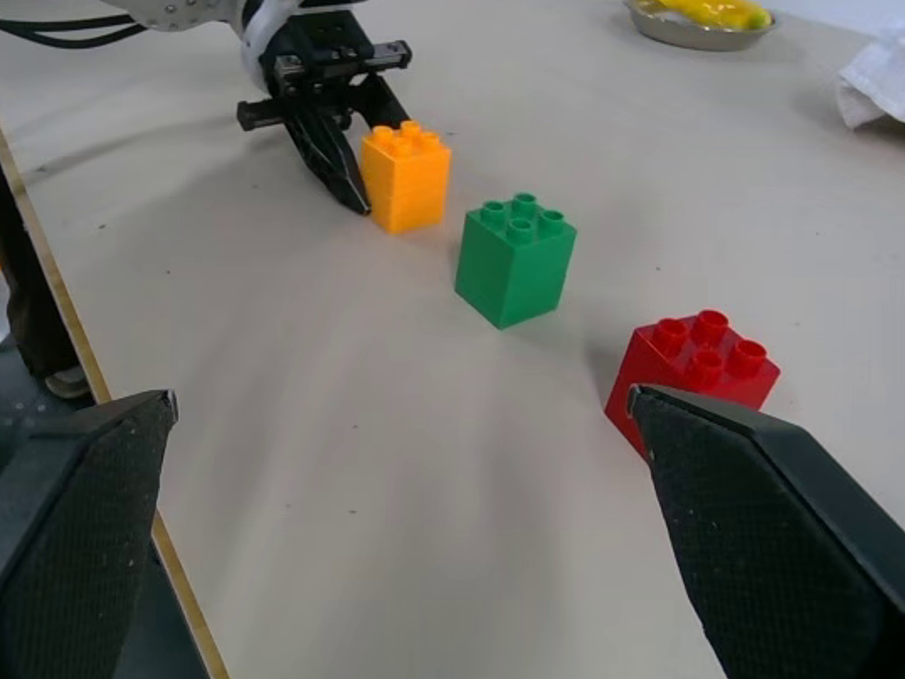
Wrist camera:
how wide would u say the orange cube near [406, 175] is 4.0 cm
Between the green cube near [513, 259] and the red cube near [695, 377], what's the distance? 8.0 cm
